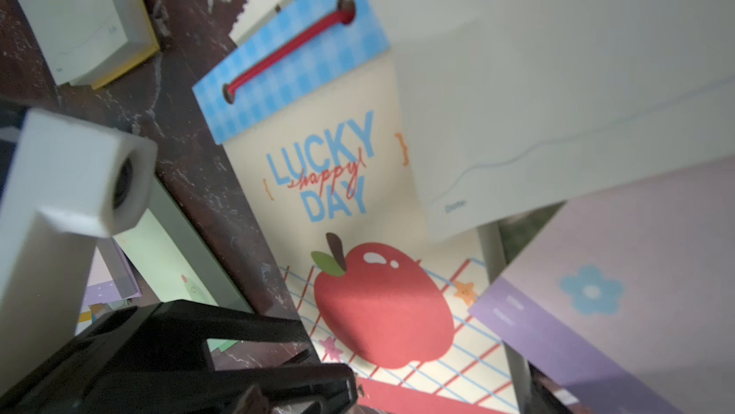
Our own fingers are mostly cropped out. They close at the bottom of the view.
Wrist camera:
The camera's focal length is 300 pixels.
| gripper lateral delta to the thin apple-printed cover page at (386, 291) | Left 0.3 cm |
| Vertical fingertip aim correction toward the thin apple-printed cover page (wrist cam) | Up |
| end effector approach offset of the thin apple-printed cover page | 2.2 cm |
